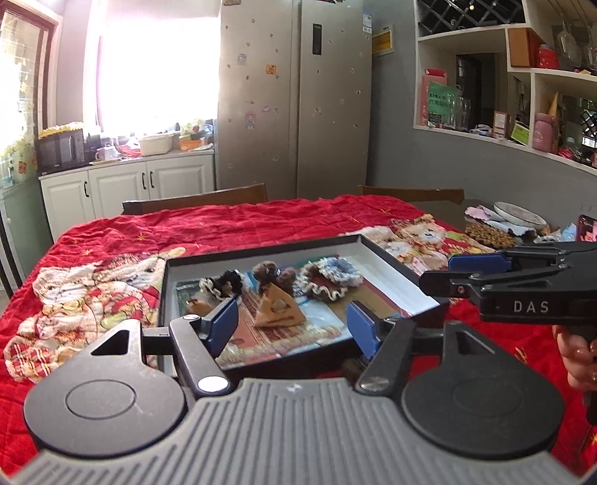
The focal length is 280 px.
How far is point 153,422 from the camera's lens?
4.3 cm

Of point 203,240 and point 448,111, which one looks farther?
point 448,111

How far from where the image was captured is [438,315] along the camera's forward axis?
0.929 ft

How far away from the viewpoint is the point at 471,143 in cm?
98.8

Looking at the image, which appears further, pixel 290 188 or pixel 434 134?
pixel 290 188

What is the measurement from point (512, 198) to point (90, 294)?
1268 millimetres

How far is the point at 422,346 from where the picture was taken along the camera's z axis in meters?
0.09

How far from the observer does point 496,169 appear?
0.88 metres

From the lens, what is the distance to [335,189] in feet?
5.47

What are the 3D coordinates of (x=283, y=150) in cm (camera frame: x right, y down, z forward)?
(-6.7, -47.8, 148.5)

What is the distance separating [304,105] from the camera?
1.42 meters

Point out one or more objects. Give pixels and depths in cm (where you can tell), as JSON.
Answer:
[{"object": "blue-and-brown frilled scrunchie", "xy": [331, 278], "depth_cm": 36.0}, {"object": "brown scrunchie", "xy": [274, 272], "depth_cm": 34.8}, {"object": "fridge", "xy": [298, 97], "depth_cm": 138.9}, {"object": "black-and-cream scrunchie", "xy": [223, 285]}, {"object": "shallow black tray", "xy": [392, 261], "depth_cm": 39.3}, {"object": "red bear-print quilt", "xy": [243, 227], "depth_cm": 56.5}]

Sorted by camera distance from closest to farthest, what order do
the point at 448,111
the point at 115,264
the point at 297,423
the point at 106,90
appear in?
the point at 297,423 < the point at 115,264 < the point at 448,111 < the point at 106,90

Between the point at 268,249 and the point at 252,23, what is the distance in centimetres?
137.1

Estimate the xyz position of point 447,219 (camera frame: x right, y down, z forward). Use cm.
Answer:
(43.5, -4.9, 71.4)

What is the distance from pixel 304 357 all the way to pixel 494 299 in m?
0.16

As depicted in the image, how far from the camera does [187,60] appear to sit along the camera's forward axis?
1757mm

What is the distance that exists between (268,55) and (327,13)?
0.47 m
